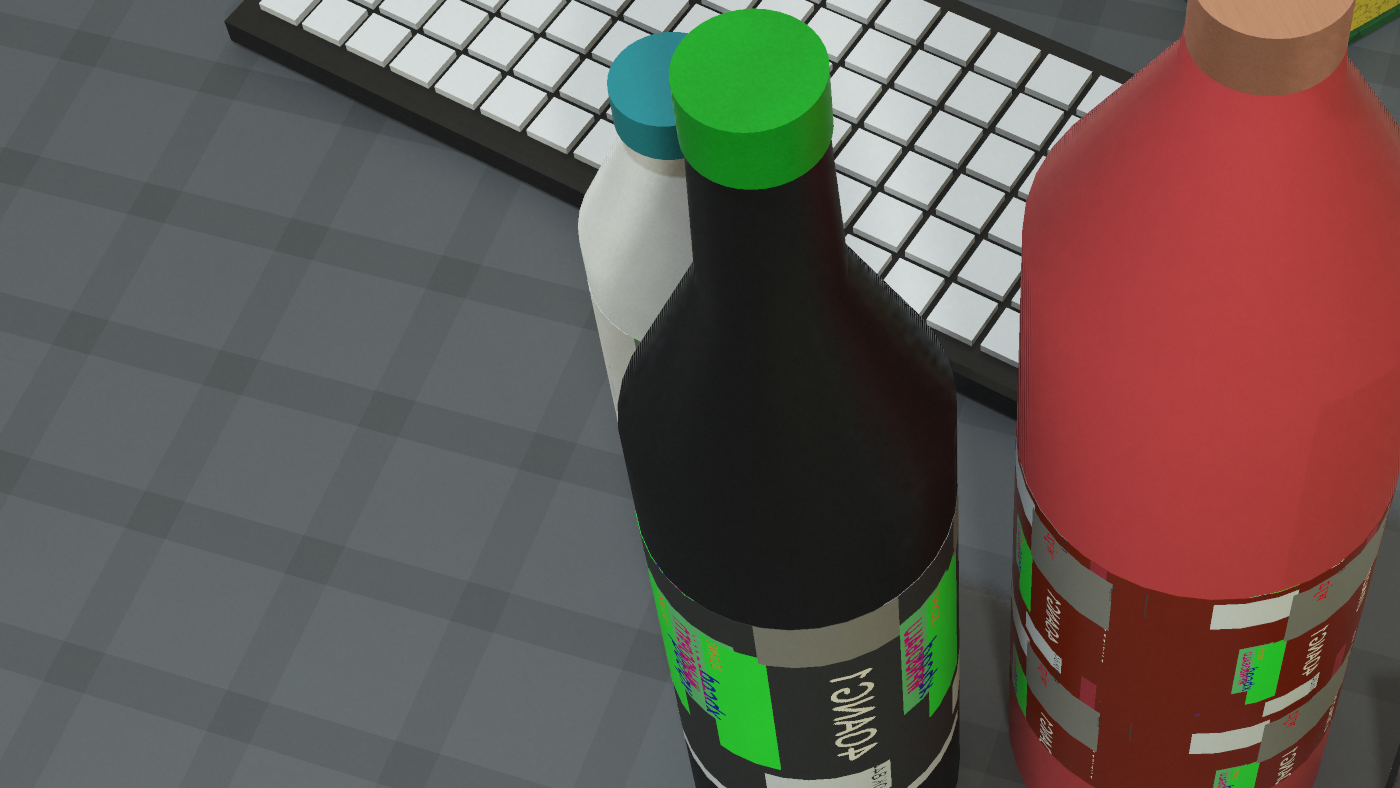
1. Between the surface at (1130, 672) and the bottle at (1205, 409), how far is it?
12.1 centimeters.
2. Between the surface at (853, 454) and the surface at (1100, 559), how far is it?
7.1 centimeters.
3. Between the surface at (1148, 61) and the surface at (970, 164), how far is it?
8.3 centimeters.
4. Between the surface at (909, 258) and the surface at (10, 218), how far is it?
30.4 centimeters.
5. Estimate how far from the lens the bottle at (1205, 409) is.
50.6 centimeters.
